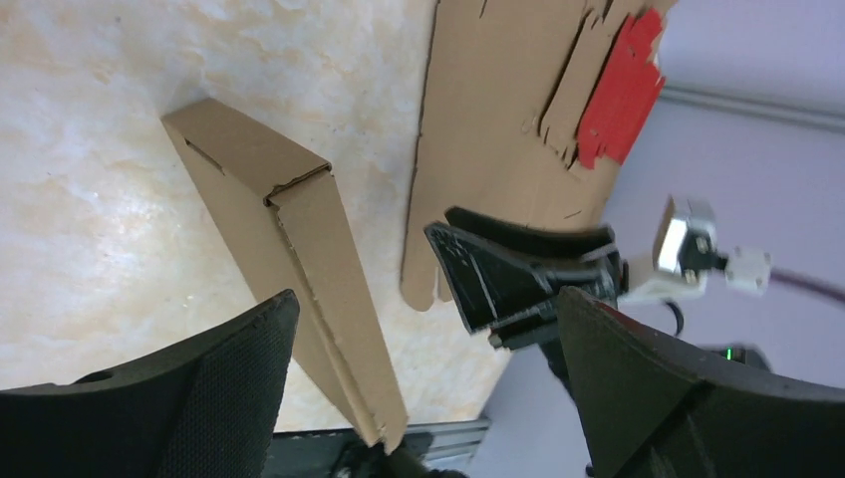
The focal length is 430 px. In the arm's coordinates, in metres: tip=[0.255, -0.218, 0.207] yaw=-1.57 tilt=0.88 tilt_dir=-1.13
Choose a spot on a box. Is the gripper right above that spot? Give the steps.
Box: at (262, 179)
Going straight down, the gripper lands at: (328, 236)
Gap right in the image: about -0.016 m
Gap up in the image: about 0.026 m
Image right, in the arm's axes = (cos(yaw), sin(yaw)) = (cos(-1.57), sin(-1.57)) = (0.001, -1.000)
Image up, in the arm's axes = (-sin(yaw), cos(yaw)) = (1.000, 0.001)
Move = gap right * image right + gap up * image up = -0.016 * (0.001, -1.000) + 0.026 * (1.000, 0.001) = (0.026, 0.016) m
Goal = tip + move = (0.255, -0.218) + (0.026, 0.016) = (0.281, -0.202) m
Length of the move = sqrt(0.026^2 + 0.016^2) = 0.031 m
Lined up (within 0.02 m)? 0.031 >= 0.02, so no
